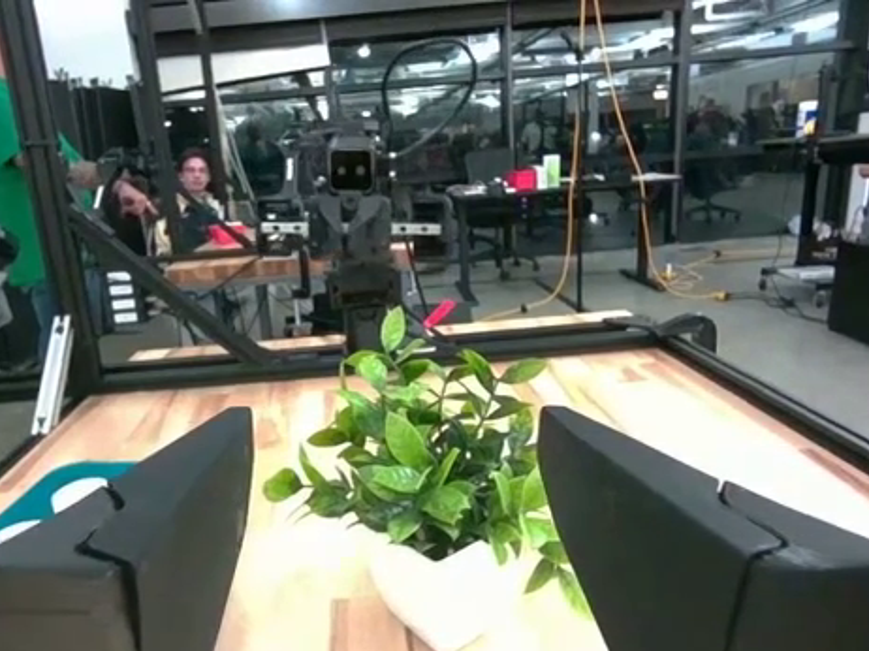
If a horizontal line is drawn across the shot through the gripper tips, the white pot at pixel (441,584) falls below it.
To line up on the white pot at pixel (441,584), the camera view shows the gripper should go down.
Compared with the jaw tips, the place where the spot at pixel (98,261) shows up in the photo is higher.
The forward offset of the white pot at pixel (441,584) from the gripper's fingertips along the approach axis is 16 centimetres.
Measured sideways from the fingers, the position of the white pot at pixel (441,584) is 4 centimetres right.
